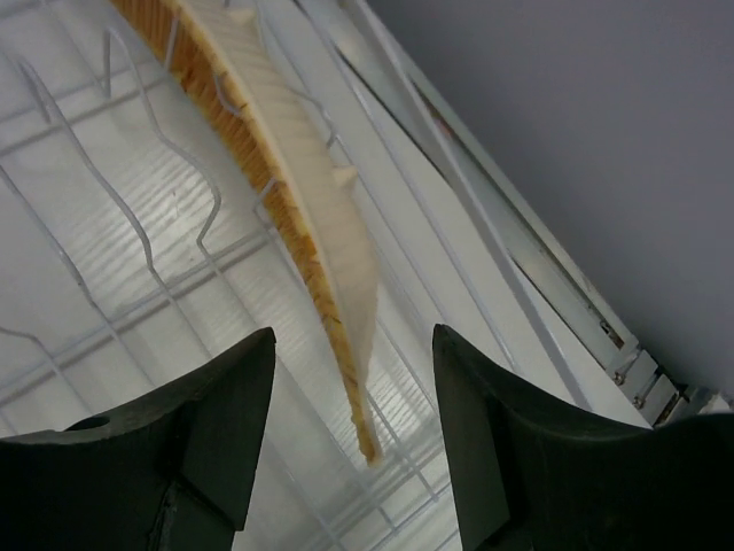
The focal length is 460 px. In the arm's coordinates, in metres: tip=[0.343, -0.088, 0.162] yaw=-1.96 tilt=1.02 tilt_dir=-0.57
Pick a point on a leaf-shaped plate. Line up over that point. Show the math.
Leaf-shaped plate: pixel (301, 218)
Going straight down, the gripper lands at: (338, 337)
Gap right in the picture ≈ -0.018 m
Gap up in the picture ≈ 0.040 m
Picture right, in the arm's axes = (cos(yaw), sin(yaw)) = (cos(-1.96), sin(-1.96)) = (-0.379, -0.925)
Picture up, in the arm's axes = (-sin(yaw), cos(yaw)) = (0.925, -0.379)
Move = gap right * picture right + gap up * picture up = -0.018 * (-0.379, -0.925) + 0.040 * (0.925, -0.379) = (0.044, 0.001) m
Goal = tip + move = (0.343, -0.088) + (0.044, 0.001) = (0.387, -0.087) m
Distance to move = sqrt(0.044^2 + 0.001^2) = 0.044 m
Already lined up (within 0.02 m)? 0.044 >= 0.02, so no
